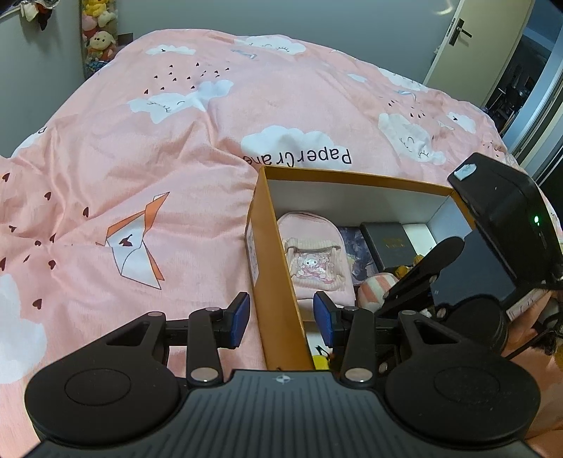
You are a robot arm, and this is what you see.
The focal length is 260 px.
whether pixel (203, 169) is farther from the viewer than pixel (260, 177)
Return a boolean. True
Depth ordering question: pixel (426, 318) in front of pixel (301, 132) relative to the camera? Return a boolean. True
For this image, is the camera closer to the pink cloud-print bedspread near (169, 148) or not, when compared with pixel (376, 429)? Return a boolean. False
